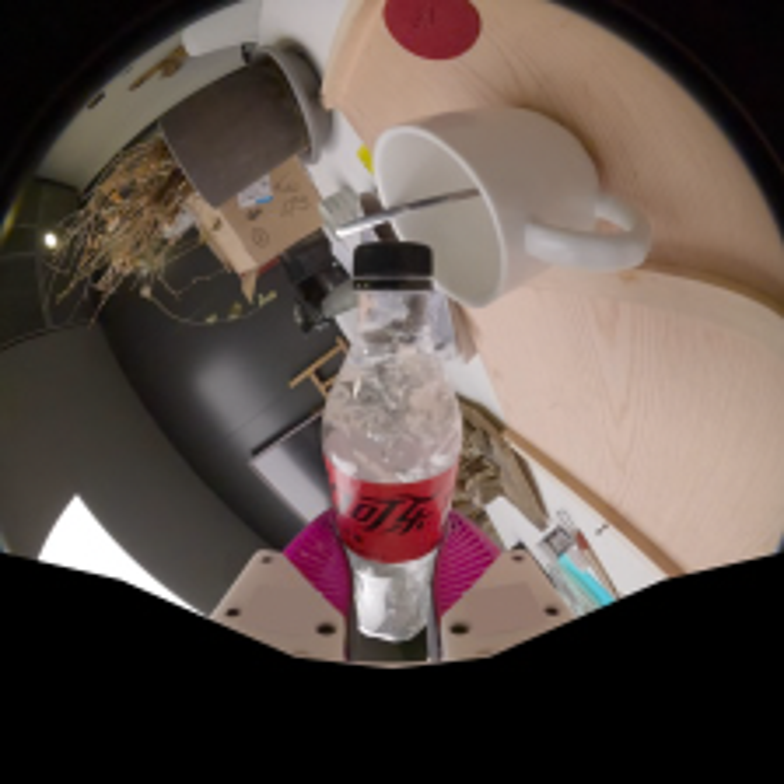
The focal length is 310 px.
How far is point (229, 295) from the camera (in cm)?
210.9
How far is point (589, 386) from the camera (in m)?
0.212
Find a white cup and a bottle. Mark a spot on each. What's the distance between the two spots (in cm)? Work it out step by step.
White cup: at (540, 201), depth ≈ 7.9 cm
Bottle: at (393, 421), depth ≈ 9.3 cm
Gap across the image ≈ 8.9 cm
Depth gap = 9.3 - 7.9 = 1.4 cm
Straight-line distance = √(gap across the image² + depth gap²) = √(8.9² + 1.4²) = 9.0 cm
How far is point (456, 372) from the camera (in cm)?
56.0
